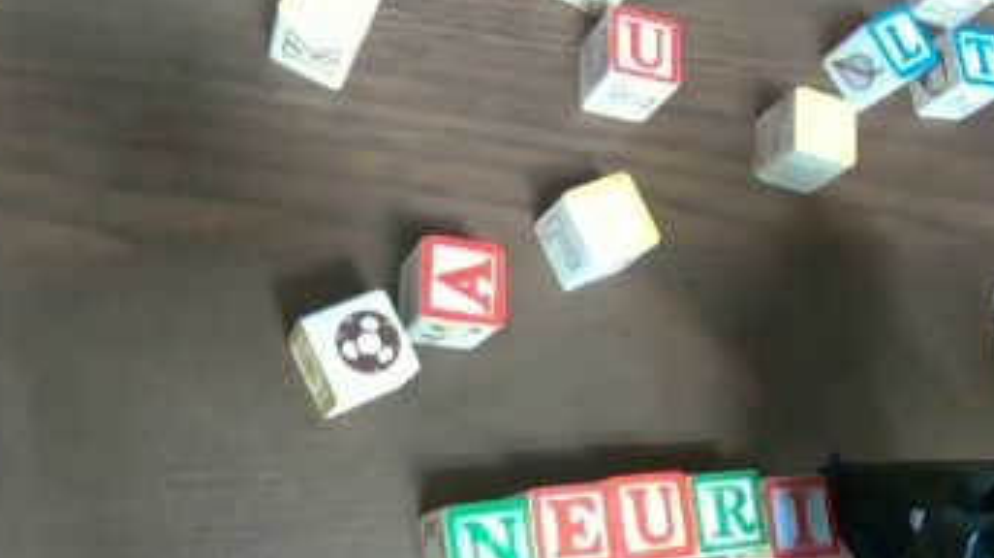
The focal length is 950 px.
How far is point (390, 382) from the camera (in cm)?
30.4
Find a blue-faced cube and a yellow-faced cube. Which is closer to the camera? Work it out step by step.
Blue-faced cube: at (969, 79), depth ≈ 42.5 cm
Yellow-faced cube: at (806, 129), depth ≈ 38.5 cm
Comparison: 38.5 < 42.5
Closer to the camera: yellow-faced cube
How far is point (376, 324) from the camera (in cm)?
30.6
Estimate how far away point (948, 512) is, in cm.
25.9
